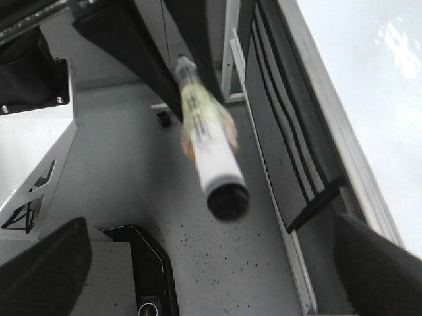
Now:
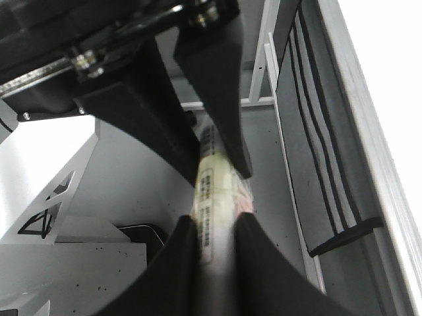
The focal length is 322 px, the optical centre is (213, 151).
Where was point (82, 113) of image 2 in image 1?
[59, 103]
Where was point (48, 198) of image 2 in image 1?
[31, 190]
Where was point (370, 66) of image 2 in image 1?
[321, 36]
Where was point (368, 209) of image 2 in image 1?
[333, 171]
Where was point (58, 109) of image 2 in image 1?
[35, 101]
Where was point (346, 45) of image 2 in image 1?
[299, 21]
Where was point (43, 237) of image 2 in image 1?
[27, 232]
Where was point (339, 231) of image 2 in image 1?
[310, 199]
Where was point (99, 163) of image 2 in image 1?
[75, 171]
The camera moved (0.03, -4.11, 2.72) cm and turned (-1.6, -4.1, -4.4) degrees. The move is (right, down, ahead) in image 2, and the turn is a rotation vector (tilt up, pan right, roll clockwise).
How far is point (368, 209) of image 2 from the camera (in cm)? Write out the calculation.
Same point in image 1: (333, 171)
Lens distortion: small
Without the rotation = (333, 171) rotated by (1.6, 4.1, 4.4) degrees = (358, 173)
Shift in y = 173 - 209 = -36 px
Pixels from centre = 173 - 151 = 22 px
Depth = (focal length · move down - pixels from centre · move ahead) / shift = (322 · (-4.11) - 22 · 2.72) / (-36) = (-1323.42 - 59.84) / (-36) = -1383.26 / (-36) = 38.4 cm
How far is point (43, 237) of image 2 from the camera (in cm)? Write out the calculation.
Same point in image 1: (27, 232)
Lens distortion: small
Without the rotation = (27, 232) rotated by (1.6, 4.1, 4.4) degrees = (53, 207)
Shift in y = 207 - 237 = -30 px
Pixels from centre = 207 - 151 = 56 px
Depth = (focal length · move down - pixels from centre · move ahead) / shift = (322 · (-4.11) - 56 · 2.72) / (-30) = (-1323.42 - 152.32) / (-30) = -1475.74 / (-30) = 49.2 cm
